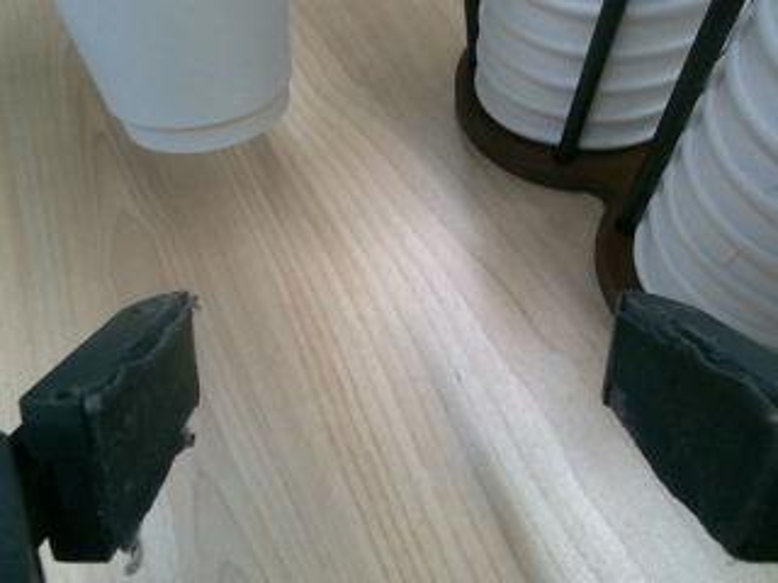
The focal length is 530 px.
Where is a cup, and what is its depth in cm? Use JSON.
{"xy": [185, 57], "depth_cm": 15.5}
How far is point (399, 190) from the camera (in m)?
0.225
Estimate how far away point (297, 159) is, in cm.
24.2
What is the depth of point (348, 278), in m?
0.208
